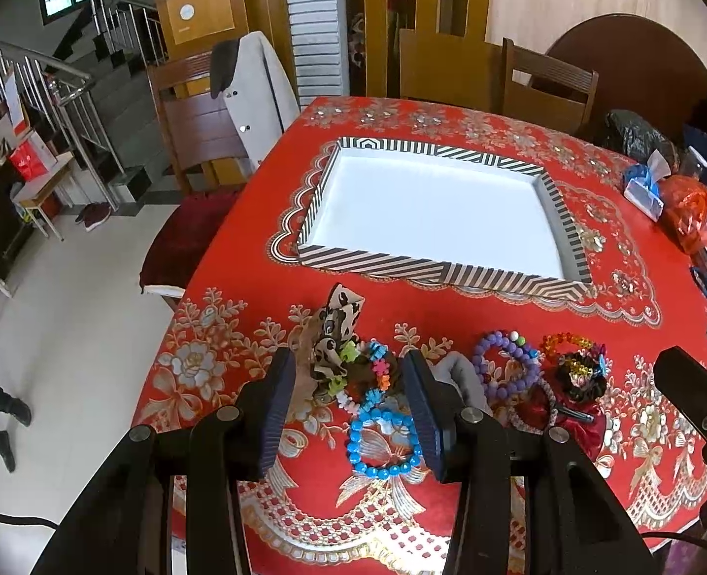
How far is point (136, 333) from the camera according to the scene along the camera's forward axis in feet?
3.60

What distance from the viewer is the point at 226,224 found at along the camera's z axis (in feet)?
1.22

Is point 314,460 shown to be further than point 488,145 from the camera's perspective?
No

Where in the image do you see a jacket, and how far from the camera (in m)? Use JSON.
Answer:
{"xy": [253, 96], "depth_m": 0.737}

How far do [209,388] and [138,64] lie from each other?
11.480ft

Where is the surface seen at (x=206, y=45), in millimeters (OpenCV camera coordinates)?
(-546, -905, 764)

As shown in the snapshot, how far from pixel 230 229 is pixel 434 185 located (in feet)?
0.93

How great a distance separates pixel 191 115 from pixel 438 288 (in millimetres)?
936

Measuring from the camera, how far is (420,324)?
11.18 inches

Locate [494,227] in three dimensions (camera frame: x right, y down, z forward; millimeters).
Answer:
(181, -76, 354)

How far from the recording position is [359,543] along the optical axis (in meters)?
0.17

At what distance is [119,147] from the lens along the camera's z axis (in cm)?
152.4

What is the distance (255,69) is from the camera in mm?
676

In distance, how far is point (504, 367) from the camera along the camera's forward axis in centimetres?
25.5

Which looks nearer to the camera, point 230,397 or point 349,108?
point 230,397

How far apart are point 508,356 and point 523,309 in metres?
0.06

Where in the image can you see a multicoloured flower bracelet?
[382,377]

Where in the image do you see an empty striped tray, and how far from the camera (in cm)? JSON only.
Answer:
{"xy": [445, 271], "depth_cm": 28.8}

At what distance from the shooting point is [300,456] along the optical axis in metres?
0.22

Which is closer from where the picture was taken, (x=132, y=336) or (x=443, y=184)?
(x=443, y=184)

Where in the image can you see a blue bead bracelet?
(384, 444)

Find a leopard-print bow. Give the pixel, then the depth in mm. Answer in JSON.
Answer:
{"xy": [334, 331], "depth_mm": 185}
